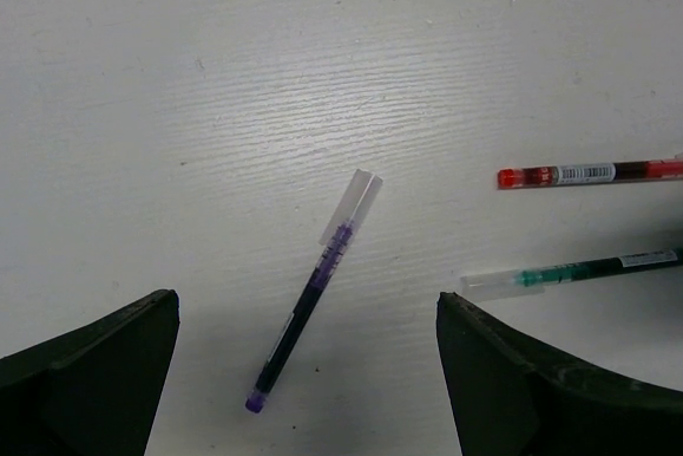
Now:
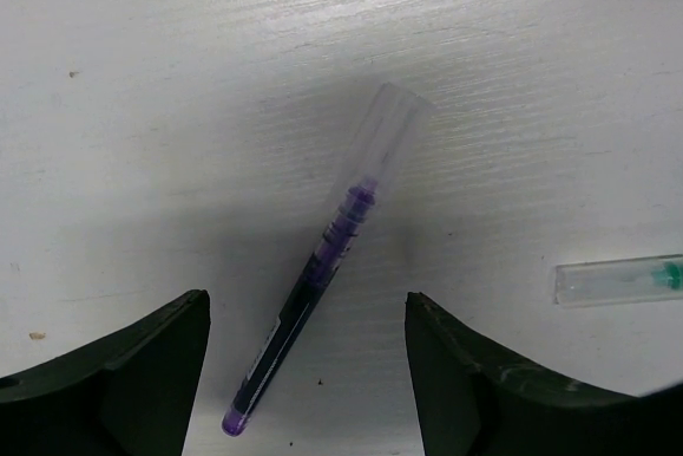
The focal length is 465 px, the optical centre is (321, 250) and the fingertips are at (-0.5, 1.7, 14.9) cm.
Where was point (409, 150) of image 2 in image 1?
[371, 206]
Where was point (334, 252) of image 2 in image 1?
[329, 264]
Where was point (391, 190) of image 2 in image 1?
[360, 230]
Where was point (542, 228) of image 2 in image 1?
[449, 253]
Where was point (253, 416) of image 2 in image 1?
[269, 396]
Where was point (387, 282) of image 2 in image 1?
[358, 291]
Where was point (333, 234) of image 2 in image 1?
[328, 253]
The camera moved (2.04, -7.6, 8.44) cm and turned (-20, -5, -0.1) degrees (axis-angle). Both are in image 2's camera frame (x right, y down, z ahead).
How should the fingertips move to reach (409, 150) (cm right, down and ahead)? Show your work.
Same point in image 1: (371, 206)
Lens distortion: small
Without the rotation = (371, 206) rotated by (20, 5, 0.1) degrees = (421, 27)
Shift in y = 27 - 150 = -123 px
Pixels from centre = 27 - 250 = -223 px
Depth = (focal length * move down - pixels from centre * move ahead) / shift = (465 * (-7.6) - (-223) * 8.44) / (-123) = (-3534 - (-1882.12)) / (-123) = -1651.88 / (-123) = 13.4 cm
Right of the camera = (x - centre x) * depth / focal length = (409 - 321) * 13.4 / 465 = 2.5 cm
Down from the camera = (y - centre y) * depth / focal length = (150 - 250) * 13.4 / 465 = -2.9 cm
From the fingertips = (right, down, depth) - fingertips = (2.5, -2.9, 13.4) - (-0.5, 1.7, 14.9) = (3.0, -4.6, -1.5) cm
Between the fingers? no
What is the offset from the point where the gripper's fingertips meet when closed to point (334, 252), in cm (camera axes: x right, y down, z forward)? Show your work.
Same point in image 1: (329, 264)
Lens distortion: small
Without the rotation = (329, 264) rotated by (20, 5, 0.1) degrees = (372, 96)
Shift in y = 96 - 252 = -156 px
Pixels from centre = 96 - 250 = -154 px
Depth = (focal length * move down - pixels from centre * move ahead) / shift = (465 * (-7.6) - (-154) * 8.44) / (-156) = (-3534 - (-1299.76)) / (-156) = -2234.24 / (-156) = 14.3 cm
Right of the camera = (x - centre x) * depth / focal length = (334 - 321) * 14.3 / 465 = 0.4 cm
Down from the camera = (y - centre y) * depth / focal length = (252 - 250) * 14.3 / 465 = 0.1 cm
From the fingertips = (right, down, depth) - fingertips = (0.4, 0.1, 14.3) - (-0.5, 1.7, 14.9) = (0.9, -1.6, -0.6) cm
Between the fingers? maybe
